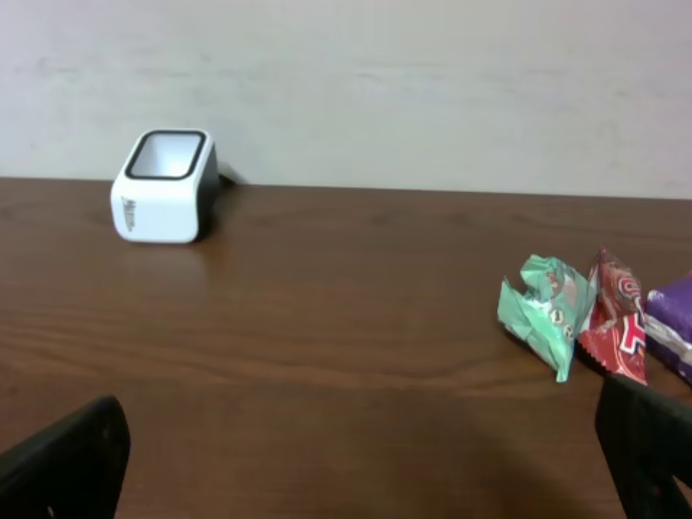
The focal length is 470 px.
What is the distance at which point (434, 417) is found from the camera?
30.3 centimetres

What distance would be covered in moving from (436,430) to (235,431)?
0.413ft

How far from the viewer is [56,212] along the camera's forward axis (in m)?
0.557

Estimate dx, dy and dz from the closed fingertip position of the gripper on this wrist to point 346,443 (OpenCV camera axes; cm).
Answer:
(0.0, 7.8, 19.1)

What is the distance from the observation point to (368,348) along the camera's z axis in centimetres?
35.8

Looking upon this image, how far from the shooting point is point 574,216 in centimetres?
55.5

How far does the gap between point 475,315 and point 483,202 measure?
9.23 inches

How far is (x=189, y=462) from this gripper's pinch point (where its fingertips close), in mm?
219

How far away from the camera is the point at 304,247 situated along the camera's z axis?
0.490 metres

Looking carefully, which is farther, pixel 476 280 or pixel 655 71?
pixel 655 71

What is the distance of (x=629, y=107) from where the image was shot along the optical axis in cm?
54.3

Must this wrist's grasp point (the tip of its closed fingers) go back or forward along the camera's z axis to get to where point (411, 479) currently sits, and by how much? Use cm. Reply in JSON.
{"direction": "forward", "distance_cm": 17.1}

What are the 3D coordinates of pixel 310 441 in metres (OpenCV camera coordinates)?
(-0.022, 0.112, 0.287)

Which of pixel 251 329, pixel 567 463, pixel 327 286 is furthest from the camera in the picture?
pixel 327 286

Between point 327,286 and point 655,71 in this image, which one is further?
point 655,71

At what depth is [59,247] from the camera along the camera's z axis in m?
0.487

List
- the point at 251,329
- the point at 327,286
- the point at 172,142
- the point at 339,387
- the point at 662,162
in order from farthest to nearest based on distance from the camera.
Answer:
the point at 662,162
the point at 172,142
the point at 327,286
the point at 251,329
the point at 339,387

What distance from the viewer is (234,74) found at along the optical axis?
558 millimetres

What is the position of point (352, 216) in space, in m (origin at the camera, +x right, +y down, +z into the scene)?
(0.008, -0.050, 0.551)

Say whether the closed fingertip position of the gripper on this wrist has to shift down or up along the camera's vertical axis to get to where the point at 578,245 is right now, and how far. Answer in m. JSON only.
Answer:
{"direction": "up", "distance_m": 0.049}

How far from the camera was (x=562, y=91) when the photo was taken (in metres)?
0.540

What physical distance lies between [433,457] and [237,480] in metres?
0.114

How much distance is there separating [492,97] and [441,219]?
6.20 inches

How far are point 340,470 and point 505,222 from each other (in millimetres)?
366

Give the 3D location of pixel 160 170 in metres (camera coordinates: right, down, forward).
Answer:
(-0.194, -0.093, 0.489)

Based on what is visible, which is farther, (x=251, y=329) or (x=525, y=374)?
(x=251, y=329)

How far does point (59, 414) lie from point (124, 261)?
19.1 centimetres
